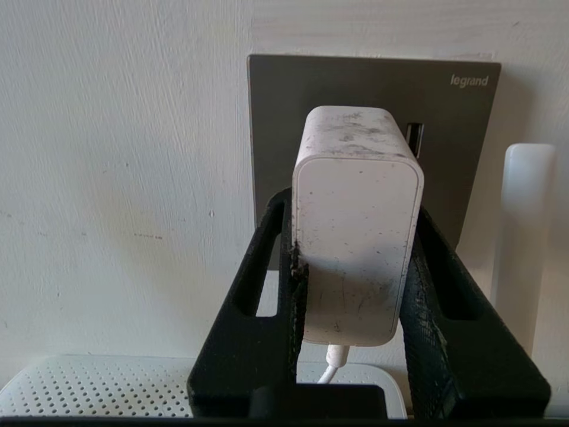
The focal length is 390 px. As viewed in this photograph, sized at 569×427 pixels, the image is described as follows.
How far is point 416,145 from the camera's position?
0.148 m

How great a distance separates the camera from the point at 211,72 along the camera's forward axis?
0.148m

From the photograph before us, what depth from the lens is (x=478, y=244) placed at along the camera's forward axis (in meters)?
0.177

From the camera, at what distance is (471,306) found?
0.080m

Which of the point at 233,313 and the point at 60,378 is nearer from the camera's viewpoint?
the point at 233,313

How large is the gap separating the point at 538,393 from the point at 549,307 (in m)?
0.168

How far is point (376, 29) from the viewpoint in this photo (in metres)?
0.139

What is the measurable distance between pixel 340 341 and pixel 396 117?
0.085 meters

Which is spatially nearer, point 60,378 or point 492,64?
point 492,64

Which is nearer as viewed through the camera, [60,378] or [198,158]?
[198,158]

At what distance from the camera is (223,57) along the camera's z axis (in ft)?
0.478

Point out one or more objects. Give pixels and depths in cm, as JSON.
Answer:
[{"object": "wall socket", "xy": [287, 118], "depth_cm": 14.5}, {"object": "adapter", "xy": [357, 237], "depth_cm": 9.3}]

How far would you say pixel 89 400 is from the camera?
19.1 centimetres

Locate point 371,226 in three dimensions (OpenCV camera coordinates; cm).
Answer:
(2.1, 0.3, 9.1)

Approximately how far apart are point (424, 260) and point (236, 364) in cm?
5.0

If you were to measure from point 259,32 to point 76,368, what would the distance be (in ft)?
0.619

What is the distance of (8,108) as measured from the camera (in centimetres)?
15.8

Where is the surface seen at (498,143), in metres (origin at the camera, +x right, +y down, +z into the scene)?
(0.090, -0.029, 0.155)
